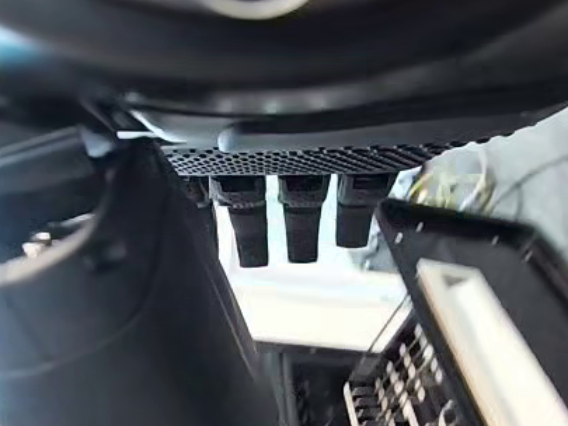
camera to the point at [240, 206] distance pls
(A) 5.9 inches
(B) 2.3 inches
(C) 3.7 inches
A
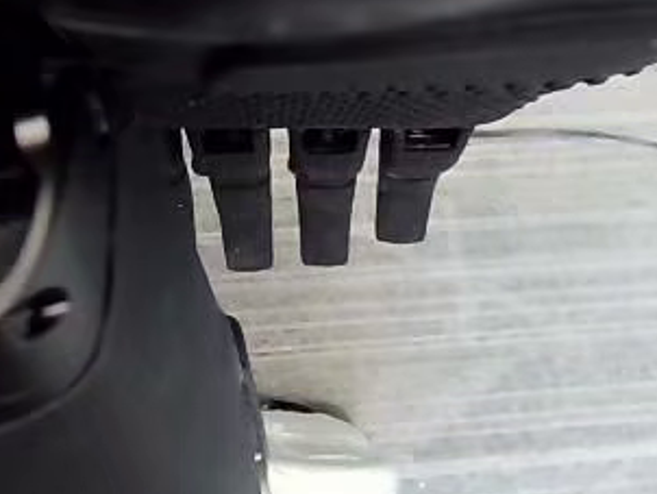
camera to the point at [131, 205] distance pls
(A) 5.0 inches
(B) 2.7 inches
B
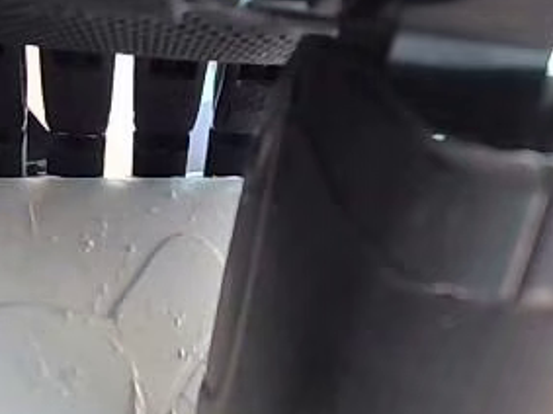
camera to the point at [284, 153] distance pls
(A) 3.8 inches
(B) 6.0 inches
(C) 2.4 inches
C
